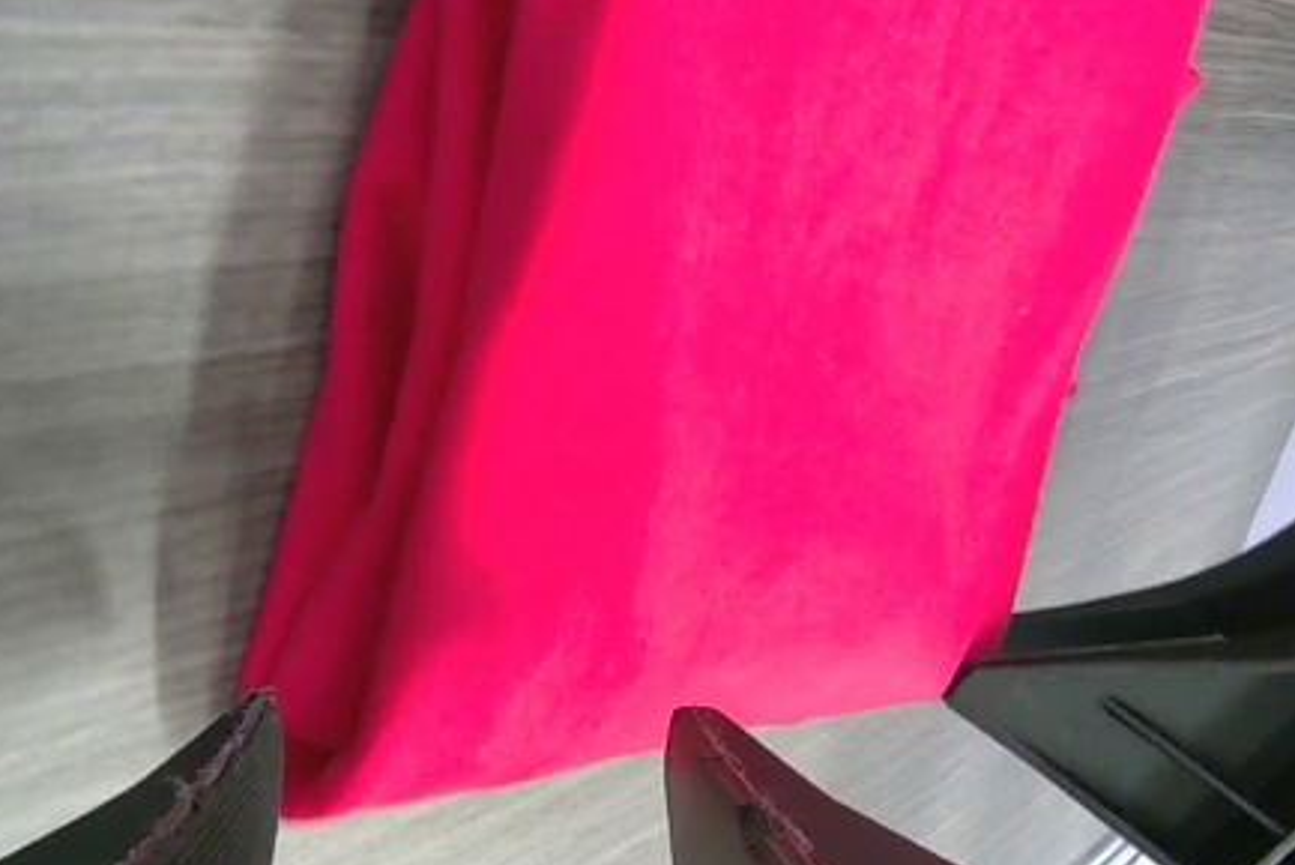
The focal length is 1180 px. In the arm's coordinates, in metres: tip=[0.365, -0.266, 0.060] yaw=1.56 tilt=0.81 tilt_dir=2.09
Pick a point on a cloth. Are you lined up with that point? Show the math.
Cloth: pixel (761, 160)
Where the gripper would land if it went straight down: (360, 637)
Error right in the image ≈ 0.072 m
Error up in the image ≈ 0.058 m
Image right, in the arm's axes = (cos(yaw), sin(yaw)) = (cos(1.56), sin(1.56)) = (0.011, 1.000)
Image up, in the arm's axes = (-sin(yaw), cos(yaw)) = (-1.000, 0.011)
Move = error right · image right + error up · image up = 0.072 · (0.011, 1.000) + 0.058 · (-1.000, 0.011) = (-0.057, 0.073) m
New position = tip + move = (0.365, -0.266) + (-0.057, 0.073) = (0.308, -0.193) m
Length of the move = √((-0.057)² + 0.073²) = 0.093 m
Lined up (within 0.02 m)? 0.093 ≥ 0.02, so no
